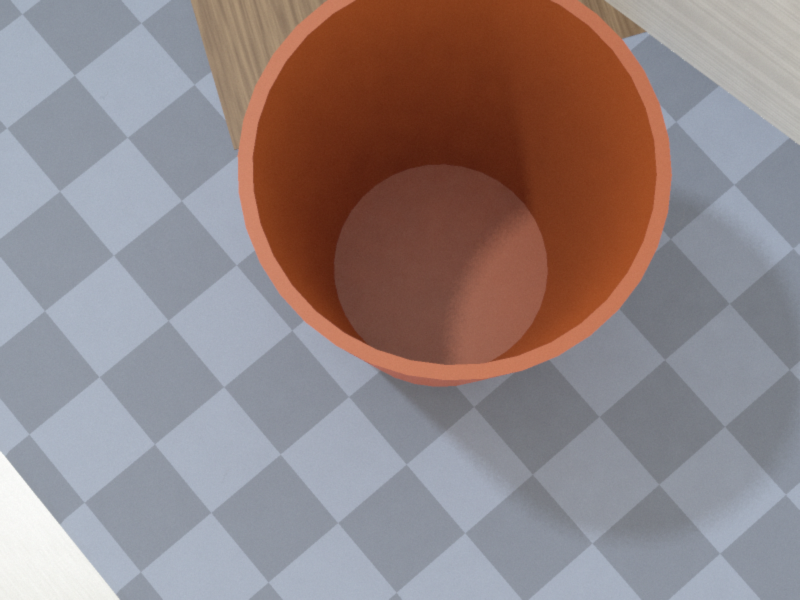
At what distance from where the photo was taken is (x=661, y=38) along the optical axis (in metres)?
0.426

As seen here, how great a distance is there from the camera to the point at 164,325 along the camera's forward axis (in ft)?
1.352

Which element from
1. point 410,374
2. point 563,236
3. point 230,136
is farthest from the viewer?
point 230,136

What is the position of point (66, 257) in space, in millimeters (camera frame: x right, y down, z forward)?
(-87, -11, 415)

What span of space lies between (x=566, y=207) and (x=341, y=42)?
0.079 meters

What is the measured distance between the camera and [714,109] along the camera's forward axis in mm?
424

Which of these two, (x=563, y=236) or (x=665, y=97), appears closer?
(x=563, y=236)

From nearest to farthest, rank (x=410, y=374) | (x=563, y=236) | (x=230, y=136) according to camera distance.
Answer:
(x=410, y=374), (x=563, y=236), (x=230, y=136)

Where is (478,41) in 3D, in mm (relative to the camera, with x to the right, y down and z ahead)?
(17, -57, 353)

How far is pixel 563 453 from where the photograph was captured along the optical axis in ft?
1.331

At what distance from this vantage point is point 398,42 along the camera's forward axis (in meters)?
0.352

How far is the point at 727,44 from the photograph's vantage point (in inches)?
15.82

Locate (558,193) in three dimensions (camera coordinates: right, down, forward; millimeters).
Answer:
(39, -26, 390)

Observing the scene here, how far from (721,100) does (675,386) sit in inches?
3.08

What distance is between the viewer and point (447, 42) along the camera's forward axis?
35.5 cm

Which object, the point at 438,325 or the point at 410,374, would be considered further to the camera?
the point at 438,325

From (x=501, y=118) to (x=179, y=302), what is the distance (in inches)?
3.83

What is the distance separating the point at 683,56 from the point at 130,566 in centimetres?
19.6

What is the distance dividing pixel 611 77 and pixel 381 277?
101 mm

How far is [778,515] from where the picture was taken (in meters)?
0.403

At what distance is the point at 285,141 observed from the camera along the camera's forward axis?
344 millimetres

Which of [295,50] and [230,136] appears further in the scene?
[230,136]

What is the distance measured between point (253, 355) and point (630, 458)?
0.328 ft
